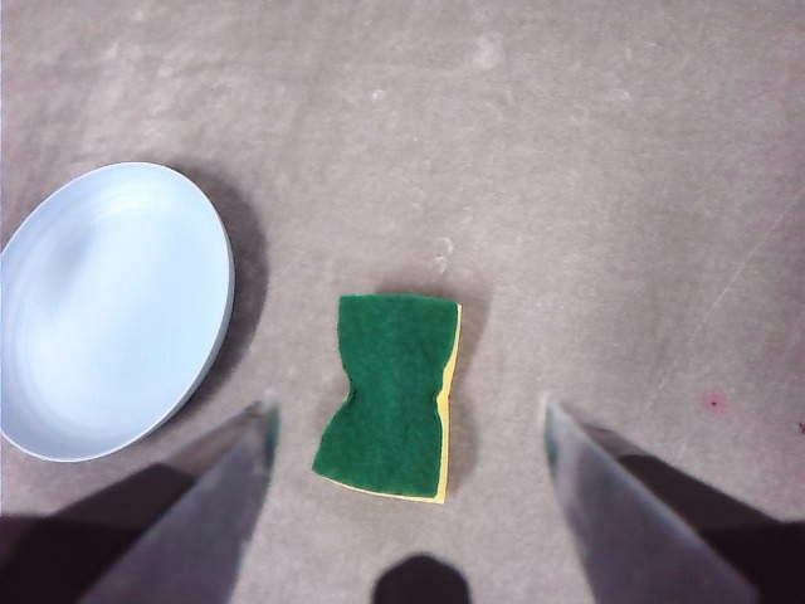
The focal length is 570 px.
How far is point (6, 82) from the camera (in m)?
0.49
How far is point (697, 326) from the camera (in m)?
0.28
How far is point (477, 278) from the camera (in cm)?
32.3
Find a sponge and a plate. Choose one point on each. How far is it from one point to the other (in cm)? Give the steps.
Sponge: at (384, 443), depth: about 27.7 cm
Plate: at (118, 276), depth: about 38.8 cm
Difference across the image: about 20.5 cm
Depth difference = 38.8 - 27.7 = 11.1 cm
Straight-line distance = sqrt(difference across the image^2 + depth difference^2) = sqrt(20.5^2 + 11.1^2) = 23.3 cm
